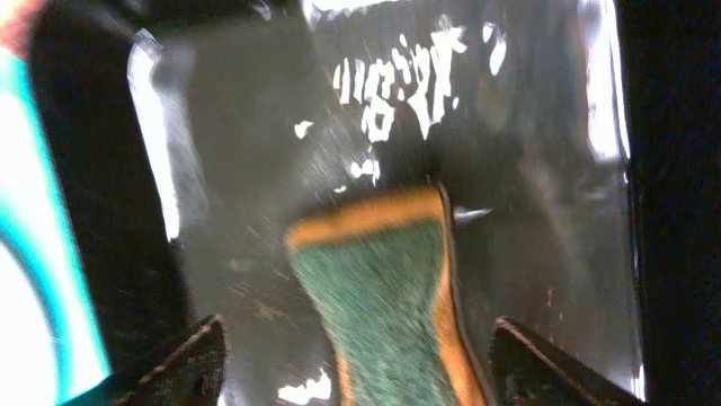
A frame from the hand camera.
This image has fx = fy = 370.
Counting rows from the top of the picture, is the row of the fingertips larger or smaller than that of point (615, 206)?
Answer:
larger
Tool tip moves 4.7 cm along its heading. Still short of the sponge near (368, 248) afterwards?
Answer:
no
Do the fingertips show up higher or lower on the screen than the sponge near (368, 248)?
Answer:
lower
